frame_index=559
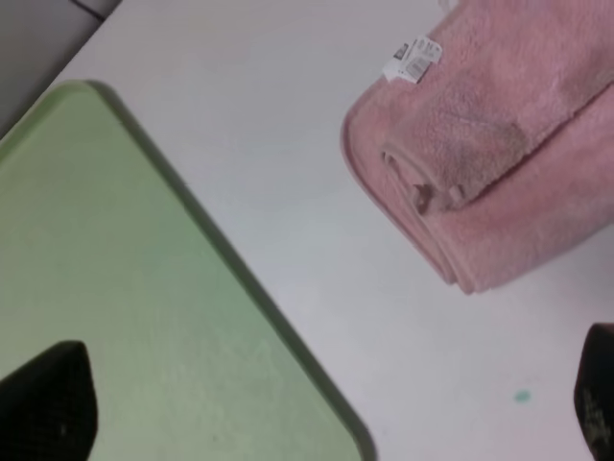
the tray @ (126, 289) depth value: 457 mm.
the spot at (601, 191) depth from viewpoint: 301 mm.
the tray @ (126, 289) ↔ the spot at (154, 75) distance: 175 mm.
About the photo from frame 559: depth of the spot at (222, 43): 458 mm.
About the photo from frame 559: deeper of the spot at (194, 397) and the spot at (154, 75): The spot at (154, 75).
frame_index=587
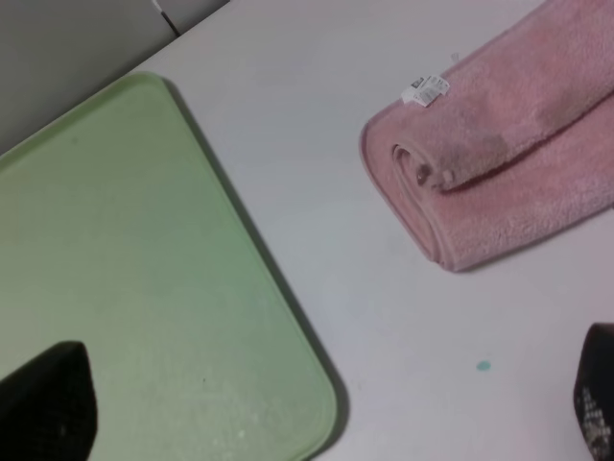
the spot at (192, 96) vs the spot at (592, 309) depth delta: 209 mm.
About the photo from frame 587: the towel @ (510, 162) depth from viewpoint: 425 mm.
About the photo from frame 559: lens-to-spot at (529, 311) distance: 343 mm.
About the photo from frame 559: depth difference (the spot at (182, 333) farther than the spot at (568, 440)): 105 mm.
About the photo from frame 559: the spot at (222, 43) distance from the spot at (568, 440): 360 mm.
